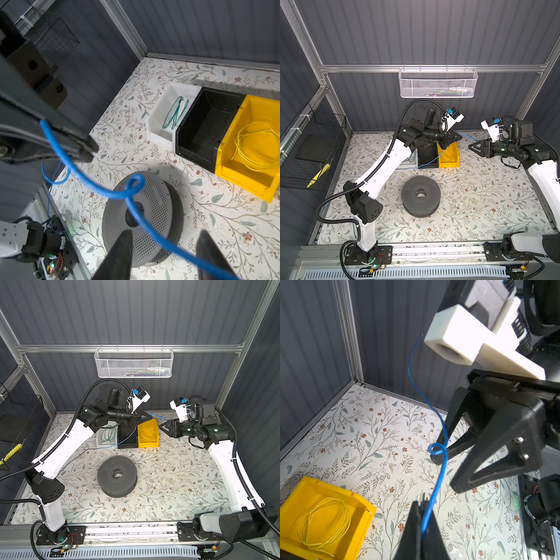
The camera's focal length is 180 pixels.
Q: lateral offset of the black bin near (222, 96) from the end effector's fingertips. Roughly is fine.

Right 15cm

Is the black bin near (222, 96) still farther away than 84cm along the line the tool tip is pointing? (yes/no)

No

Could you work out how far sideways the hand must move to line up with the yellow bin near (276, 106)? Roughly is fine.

Right 23cm

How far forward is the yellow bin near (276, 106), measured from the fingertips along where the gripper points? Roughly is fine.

29cm

